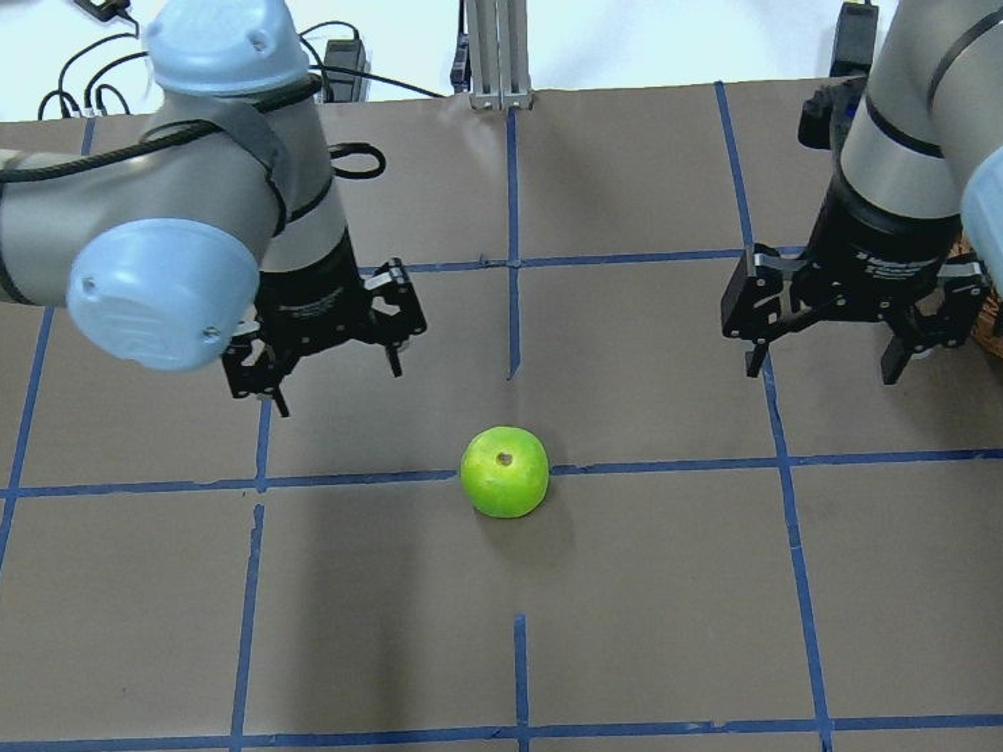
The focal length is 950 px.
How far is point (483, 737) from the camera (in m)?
0.784
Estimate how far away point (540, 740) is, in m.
0.779
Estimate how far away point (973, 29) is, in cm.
37.4
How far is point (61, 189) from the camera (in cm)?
43.4
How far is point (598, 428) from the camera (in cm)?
89.8
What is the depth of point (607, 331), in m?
0.941
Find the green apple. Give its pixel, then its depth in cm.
(504, 472), 81.8 cm
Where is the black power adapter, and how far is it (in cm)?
(854, 41), 115.5 cm
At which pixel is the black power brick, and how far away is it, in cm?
(351, 86), 117.6 cm
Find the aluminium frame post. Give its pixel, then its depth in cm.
(499, 73), 102.6 cm
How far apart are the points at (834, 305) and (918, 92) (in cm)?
17.1
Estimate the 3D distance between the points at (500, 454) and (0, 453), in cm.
49.6
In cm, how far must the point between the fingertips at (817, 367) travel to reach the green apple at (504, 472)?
28.0
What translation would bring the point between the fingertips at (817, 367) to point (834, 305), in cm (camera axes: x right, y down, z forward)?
-1.9, -2.6, -8.5
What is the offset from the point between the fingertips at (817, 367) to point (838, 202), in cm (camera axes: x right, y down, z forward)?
-3.7, -7.1, -14.1
